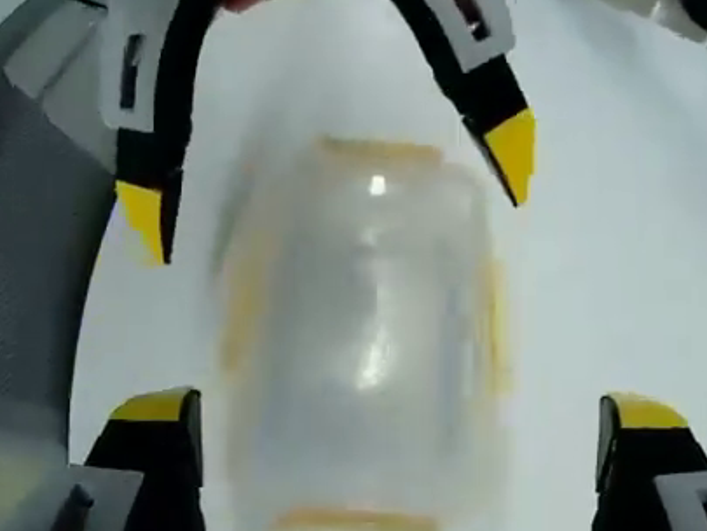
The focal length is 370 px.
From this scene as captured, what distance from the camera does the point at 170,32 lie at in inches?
3.20

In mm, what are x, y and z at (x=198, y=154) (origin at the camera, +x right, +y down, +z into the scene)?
(-128, -87, 273)

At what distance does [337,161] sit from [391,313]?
0.119 metres

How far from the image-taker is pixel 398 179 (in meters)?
0.260

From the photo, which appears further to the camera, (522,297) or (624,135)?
(624,135)

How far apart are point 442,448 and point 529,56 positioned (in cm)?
38.7

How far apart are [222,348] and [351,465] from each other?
0.103 meters

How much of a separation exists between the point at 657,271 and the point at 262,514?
336 mm

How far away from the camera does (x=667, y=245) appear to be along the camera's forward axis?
0.779 ft

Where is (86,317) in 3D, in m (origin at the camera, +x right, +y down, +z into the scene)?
(-0.201, 0.042, 0.223)

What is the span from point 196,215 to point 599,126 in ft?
1.217

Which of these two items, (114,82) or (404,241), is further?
(404,241)

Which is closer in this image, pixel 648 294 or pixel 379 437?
pixel 379 437

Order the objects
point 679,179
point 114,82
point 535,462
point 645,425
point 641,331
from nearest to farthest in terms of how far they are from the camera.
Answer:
1. point 645,425
2. point 114,82
3. point 535,462
4. point 641,331
5. point 679,179

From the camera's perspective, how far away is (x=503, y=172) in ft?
0.408

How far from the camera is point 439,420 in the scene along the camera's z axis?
0.652ft

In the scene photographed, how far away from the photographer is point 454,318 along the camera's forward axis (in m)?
0.221

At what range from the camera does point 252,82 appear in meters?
0.304

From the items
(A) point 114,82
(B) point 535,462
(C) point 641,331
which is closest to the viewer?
(A) point 114,82

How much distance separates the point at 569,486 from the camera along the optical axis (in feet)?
0.579

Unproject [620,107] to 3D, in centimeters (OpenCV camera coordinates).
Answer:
(29.1, -17.1, 30.2)

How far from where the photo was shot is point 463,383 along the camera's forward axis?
20.6 centimetres

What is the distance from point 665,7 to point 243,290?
4.666 m
